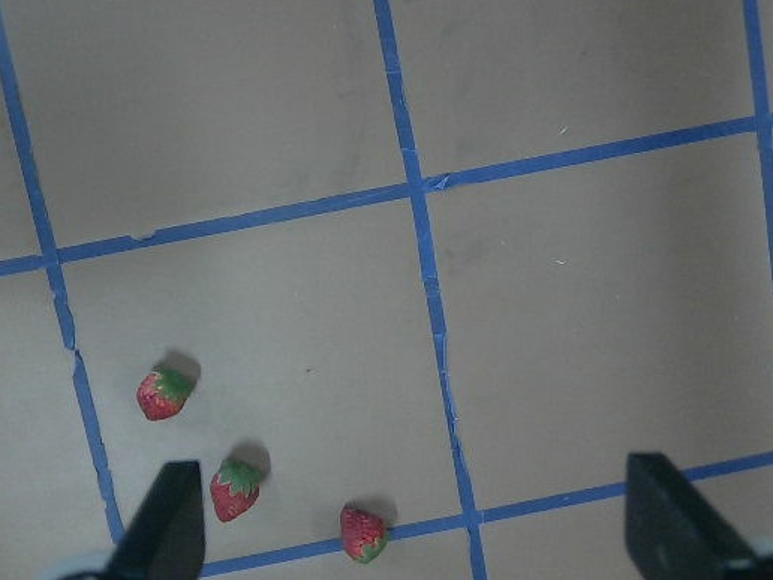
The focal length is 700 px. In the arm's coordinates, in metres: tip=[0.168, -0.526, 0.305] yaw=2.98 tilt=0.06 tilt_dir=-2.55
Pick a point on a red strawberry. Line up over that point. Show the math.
Red strawberry: pixel (363, 531)
Going straight down, the gripper lands at: (361, 280)
Gap right in the image ≈ -0.003 m
Gap up in the image ≈ -0.165 m
Image right, in the arm's axes = (cos(yaw), sin(yaw)) = (cos(2.98), sin(2.98)) = (-0.987, 0.161)
Image up, in the arm's axes = (-sin(yaw), cos(yaw)) = (-0.161, -0.987)
Move = gap right × image right + gap up × image up = -0.003 × (-0.987, 0.161) + (-0.165) × (-0.161, -0.987) = (0.030, 0.162) m
Target = tip + move = (0.168, -0.526) + (0.030, 0.162) = (0.198, -0.364) m
Length of the move = √(0.030² + 0.162²) = 0.165 m
Lined up already (within 0.02 m)? 0.165 ≥ 0.02, so no
